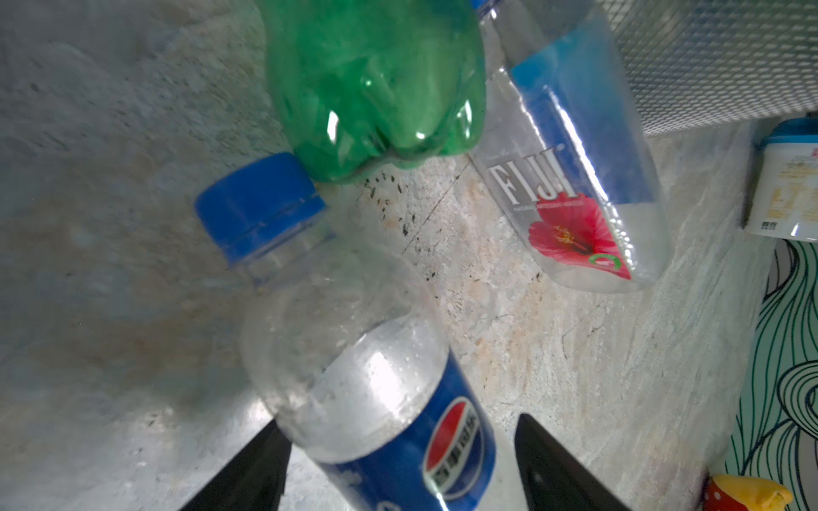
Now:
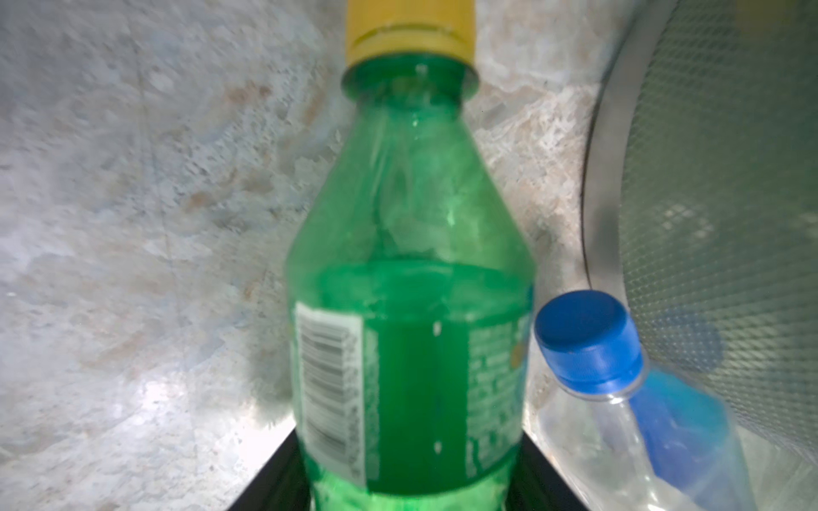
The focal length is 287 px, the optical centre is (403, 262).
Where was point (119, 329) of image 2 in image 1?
out of view
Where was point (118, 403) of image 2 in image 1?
out of view
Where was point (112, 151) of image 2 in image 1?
out of view
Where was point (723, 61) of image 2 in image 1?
out of view
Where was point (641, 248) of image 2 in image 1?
out of view
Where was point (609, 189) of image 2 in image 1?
out of view
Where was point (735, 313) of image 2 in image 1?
out of view
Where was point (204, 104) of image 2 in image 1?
out of view
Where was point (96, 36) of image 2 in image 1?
out of view
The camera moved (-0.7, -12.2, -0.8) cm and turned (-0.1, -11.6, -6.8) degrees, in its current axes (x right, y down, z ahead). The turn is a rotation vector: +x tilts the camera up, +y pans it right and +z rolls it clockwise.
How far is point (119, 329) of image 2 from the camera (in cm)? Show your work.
In image 1: out of view, so can't triangulate
Depth by eye ≈ 8.8 cm
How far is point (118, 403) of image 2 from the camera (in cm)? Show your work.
In image 1: out of view, so can't triangulate
Depth by eye ≈ 9.1 cm
